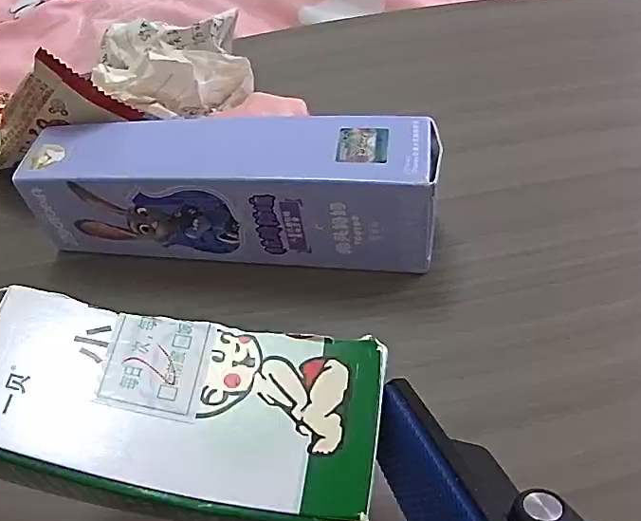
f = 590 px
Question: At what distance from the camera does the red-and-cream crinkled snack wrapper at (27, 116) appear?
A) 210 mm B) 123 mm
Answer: A

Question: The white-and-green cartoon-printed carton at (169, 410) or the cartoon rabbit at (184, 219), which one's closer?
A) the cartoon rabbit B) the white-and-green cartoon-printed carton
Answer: B

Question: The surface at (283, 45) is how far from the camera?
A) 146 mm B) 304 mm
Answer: B

